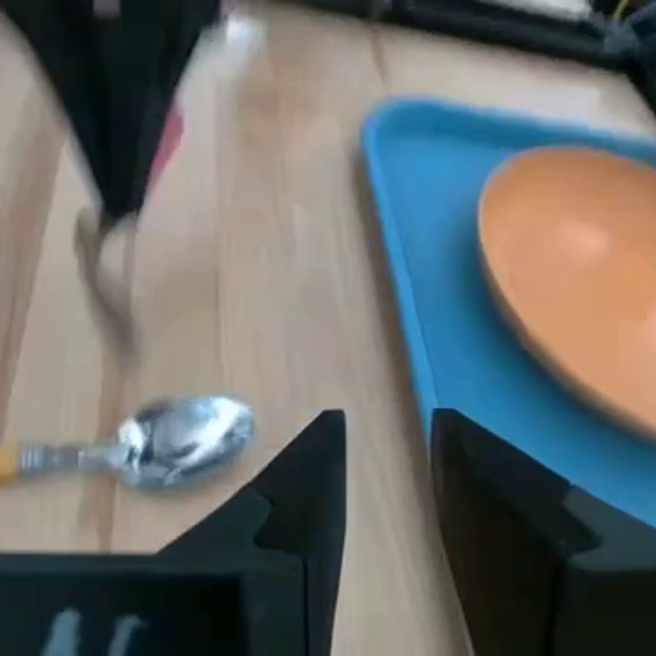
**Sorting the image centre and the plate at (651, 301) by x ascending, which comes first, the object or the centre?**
the centre

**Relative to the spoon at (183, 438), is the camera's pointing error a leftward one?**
no

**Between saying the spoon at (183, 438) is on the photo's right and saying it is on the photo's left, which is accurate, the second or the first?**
the second

